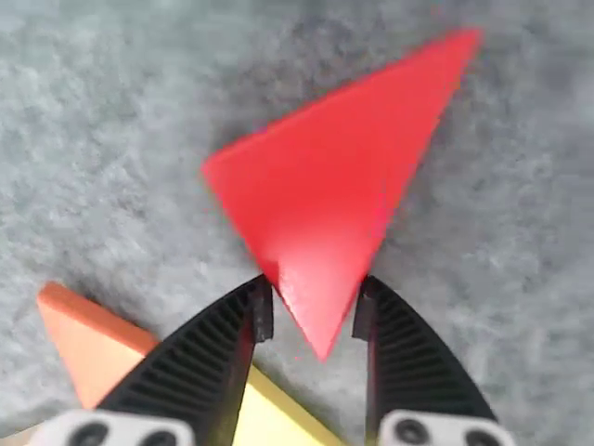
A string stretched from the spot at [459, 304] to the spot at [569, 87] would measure 6.3cm.
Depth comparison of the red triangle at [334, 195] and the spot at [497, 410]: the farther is the spot at [497, 410].
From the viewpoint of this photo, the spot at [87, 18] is 9.7cm away.
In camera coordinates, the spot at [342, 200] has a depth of 10.2cm.
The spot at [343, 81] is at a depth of 10.0cm.
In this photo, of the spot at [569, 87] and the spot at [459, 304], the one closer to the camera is the spot at [569, 87].
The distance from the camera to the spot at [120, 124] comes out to 10.7cm.
